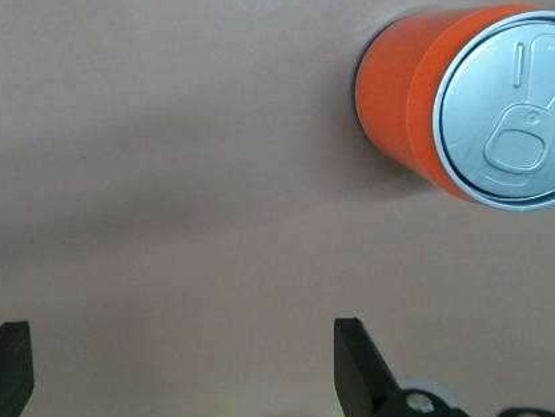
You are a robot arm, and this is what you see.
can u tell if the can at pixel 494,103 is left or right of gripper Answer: right
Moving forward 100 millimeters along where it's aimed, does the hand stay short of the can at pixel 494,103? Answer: yes
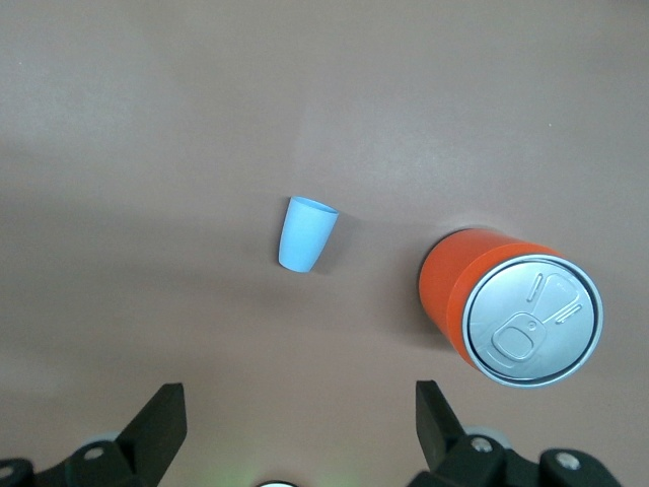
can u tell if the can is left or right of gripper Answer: right
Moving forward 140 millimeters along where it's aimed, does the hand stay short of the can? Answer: yes
